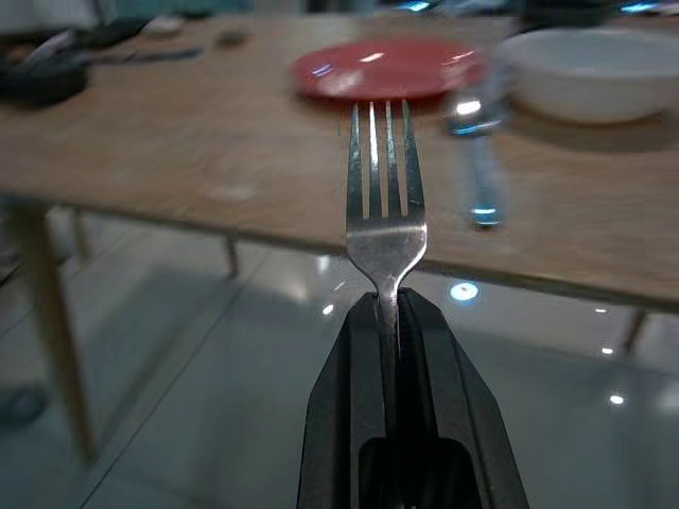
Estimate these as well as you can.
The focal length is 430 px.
Comparing the spot at pixel column 491, row 249 and the spot at pixel column 479, row 409, the smaller distance from the camera belongs to the spot at pixel column 479, row 409.
Relative to the camera, the spot at pixel column 172, row 382 sits at a depth of 100.7 centimeters.
The distance between the camera and the spot at pixel column 549, row 186 comes out to 30.6 centimeters.
The z-distance from the camera to the spot at pixel column 636, row 345 is 97.9 centimeters.
Of the spot at pixel column 315, row 386 and the spot at pixel column 416, row 241, the one farther from the camera is the spot at pixel column 416, row 241.
Taking depth into account, the spot at pixel column 172, row 382 and the spot at pixel column 491, row 249 are 94.4 centimeters apart.
The spot at pixel column 315, row 386 and the spot at pixel column 549, row 186 are 28.4 centimeters apart.
